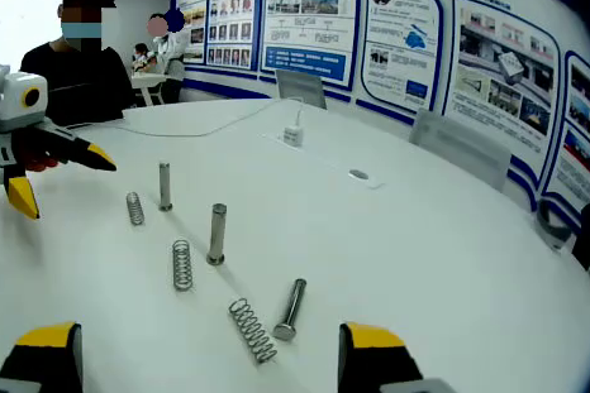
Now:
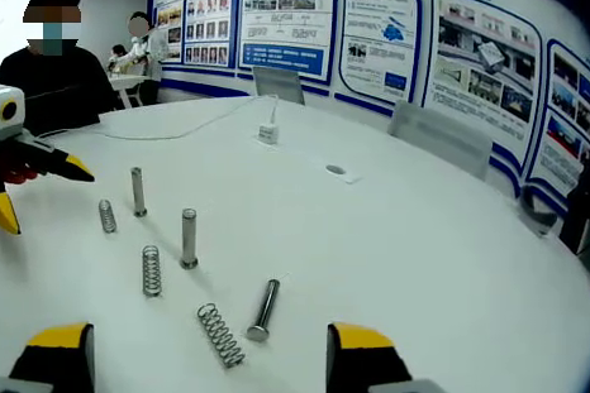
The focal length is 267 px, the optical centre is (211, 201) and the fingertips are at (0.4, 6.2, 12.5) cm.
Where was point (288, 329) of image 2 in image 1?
[312, 328]
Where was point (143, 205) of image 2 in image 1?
[169, 200]
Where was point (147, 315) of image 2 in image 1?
[175, 310]
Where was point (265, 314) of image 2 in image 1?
[292, 312]
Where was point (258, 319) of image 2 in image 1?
[285, 317]
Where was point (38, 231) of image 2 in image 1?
[60, 219]
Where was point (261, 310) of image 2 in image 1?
[288, 308]
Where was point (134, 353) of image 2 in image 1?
[159, 348]
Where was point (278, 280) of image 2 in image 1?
[305, 279]
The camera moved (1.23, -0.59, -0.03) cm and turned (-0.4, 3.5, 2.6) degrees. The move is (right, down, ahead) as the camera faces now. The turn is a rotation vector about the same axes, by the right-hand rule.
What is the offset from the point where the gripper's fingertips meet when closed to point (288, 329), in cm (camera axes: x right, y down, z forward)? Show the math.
Match in image 1: (312, 328)
Lens distortion: too large to triangulate
Depth: about 18.5 cm
Right of the camera: about 6.0 cm
Down from the camera: about 10.0 cm
Offset = (right, down, depth) - fingertips = (6.0, 10.0, 18.5) - (0.4, 6.2, 12.5) = (5.6, 3.8, 6.0) cm
Would closing now pinch that exact spot? no
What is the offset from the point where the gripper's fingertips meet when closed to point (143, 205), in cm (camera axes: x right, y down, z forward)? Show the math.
Match in image 1: (169, 200)
Lens distortion: small
Without the rotation = (169, 200) rotated by (0.4, -3.5, -2.6) degrees = (152, 200)
Parallax in x = 152 - 143 = 9 px, too small to triangulate
Depth: about 30.7 cm
Right of the camera: about -8.0 cm
Down from the camera: about 0.5 cm
Offset = (right, down, depth) - fingertips = (-8.0, 0.5, 30.7) - (0.4, 6.2, 12.5) = (-8.4, -5.7, 18.2) cm
Would closing now pinch that exact spot? no
